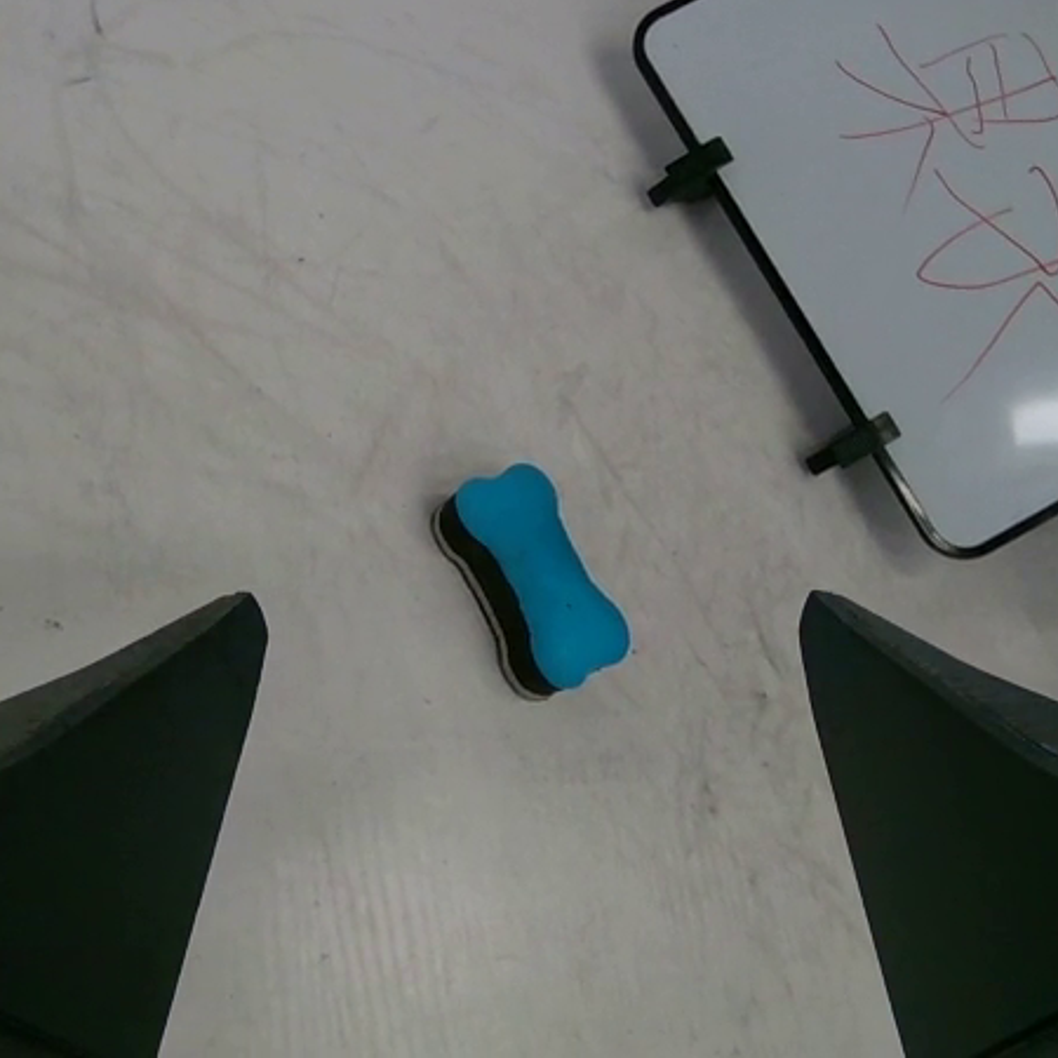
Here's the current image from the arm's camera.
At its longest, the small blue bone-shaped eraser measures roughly 7 centimeters.
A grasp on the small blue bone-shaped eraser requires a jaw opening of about 3 centimeters.
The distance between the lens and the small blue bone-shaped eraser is 28 centimeters.
